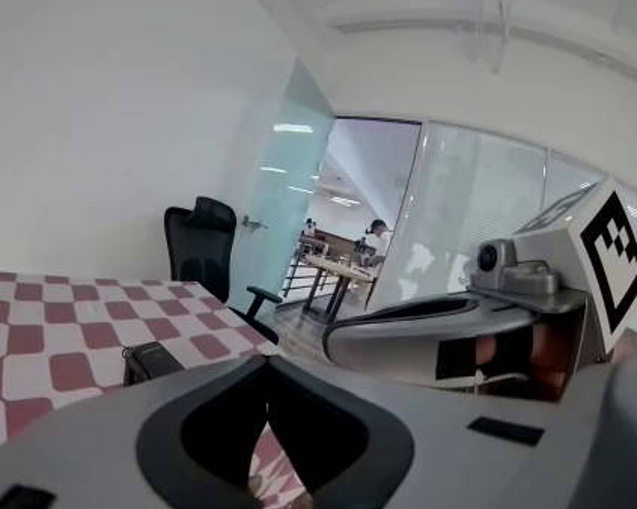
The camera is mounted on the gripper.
1. What's the distance to the phone at (x=154, y=360) from the camera position?
Estimated at 0.26 meters.
2. What's the range from the camera to the spot at (x=425, y=256)?
The spot at (x=425, y=256) sits about 1.92 meters away.
3. What distance separates the spot at (x=97, y=148) from the camera?
0.63 meters or so.
4. Taking the spot at (x=175, y=160) as the closer one, how much farther is the spot at (x=444, y=219)?
That's about 0.85 meters.
5. Tell me which of the spot at (x=298, y=65) and the spot at (x=380, y=82) sits nearer to the lens.
That's the spot at (x=298, y=65).
6. Camera distance of the spot at (x=68, y=320)?
I'd say 0.26 meters.
7. What is the direct line distance between the spot at (x=175, y=160) and the spot at (x=380, y=82)?
They're about 2.13 meters apart.
